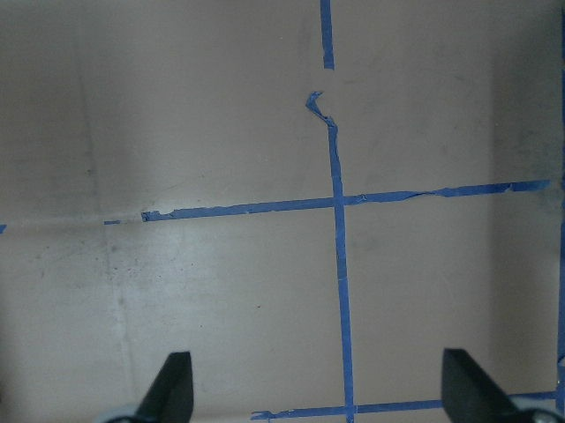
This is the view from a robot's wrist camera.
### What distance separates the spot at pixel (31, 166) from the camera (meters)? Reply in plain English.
Relative to the camera, the spot at pixel (31, 166) sits at a depth of 0.429 meters.

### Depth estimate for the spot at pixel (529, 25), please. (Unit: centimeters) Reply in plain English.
The distance from the camera to the spot at pixel (529, 25) is 40.2 centimeters.

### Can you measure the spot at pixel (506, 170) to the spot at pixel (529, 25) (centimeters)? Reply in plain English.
The real-world distance between the spot at pixel (506, 170) and the spot at pixel (529, 25) is approximately 14.4 centimeters.

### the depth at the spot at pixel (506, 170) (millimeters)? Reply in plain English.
The estimated depth of the spot at pixel (506, 170) from the camera is 425 millimeters.

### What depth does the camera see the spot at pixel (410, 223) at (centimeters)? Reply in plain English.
The spot at pixel (410, 223) appears at a camera distance of 43.4 centimeters.

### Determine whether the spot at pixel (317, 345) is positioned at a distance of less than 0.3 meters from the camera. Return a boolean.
False

